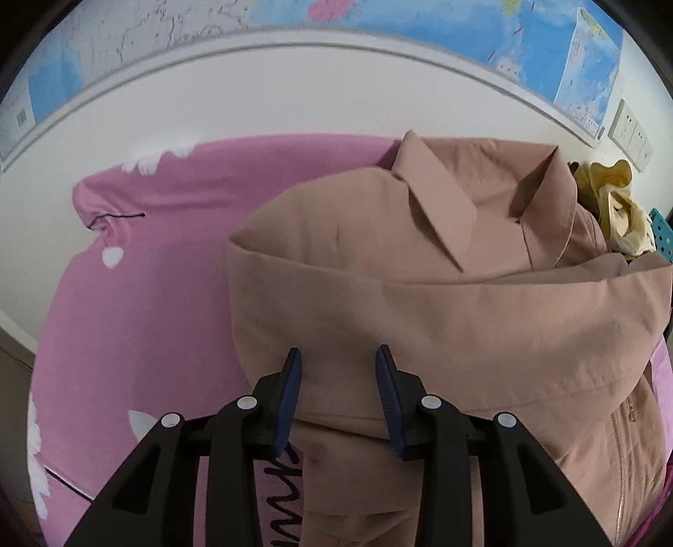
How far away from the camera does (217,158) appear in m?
0.204

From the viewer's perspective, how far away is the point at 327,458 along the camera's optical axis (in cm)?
9.5

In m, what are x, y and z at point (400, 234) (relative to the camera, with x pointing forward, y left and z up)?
(0.176, -0.044, 0.039)

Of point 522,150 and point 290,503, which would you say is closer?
point 290,503

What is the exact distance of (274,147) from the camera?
20.9 cm

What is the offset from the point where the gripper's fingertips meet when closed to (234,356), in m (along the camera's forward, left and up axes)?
(0.009, 0.060, -0.003)

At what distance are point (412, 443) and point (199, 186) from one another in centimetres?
26.6

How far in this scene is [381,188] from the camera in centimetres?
17.8

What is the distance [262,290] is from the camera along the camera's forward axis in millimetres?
130

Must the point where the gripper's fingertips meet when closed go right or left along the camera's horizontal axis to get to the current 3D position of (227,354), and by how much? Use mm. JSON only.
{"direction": "left", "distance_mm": 64}

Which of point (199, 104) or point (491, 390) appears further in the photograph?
point (199, 104)

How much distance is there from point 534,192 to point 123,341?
0.382m

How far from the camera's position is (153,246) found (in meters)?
0.184

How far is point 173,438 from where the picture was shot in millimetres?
56

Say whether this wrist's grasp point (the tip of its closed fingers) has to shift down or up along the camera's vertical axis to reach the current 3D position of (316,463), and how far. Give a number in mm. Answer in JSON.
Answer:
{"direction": "down", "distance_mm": 40}

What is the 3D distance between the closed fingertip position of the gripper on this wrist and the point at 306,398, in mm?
28

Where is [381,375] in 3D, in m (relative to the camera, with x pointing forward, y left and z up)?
(0.105, -0.018, -0.036)

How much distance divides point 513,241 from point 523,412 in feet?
0.506

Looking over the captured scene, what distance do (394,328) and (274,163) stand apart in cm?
18.6

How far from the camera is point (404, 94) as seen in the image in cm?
18.5

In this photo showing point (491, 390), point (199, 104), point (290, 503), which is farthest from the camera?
point (199, 104)

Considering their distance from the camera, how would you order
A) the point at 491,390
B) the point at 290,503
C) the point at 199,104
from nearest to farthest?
1. the point at 290,503
2. the point at 491,390
3. the point at 199,104

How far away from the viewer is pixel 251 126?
19.7cm

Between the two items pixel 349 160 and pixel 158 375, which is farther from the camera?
pixel 349 160

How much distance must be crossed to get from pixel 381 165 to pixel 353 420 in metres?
0.226

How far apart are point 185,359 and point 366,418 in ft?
0.359

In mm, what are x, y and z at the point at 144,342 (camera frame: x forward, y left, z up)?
(135, 128, -34)
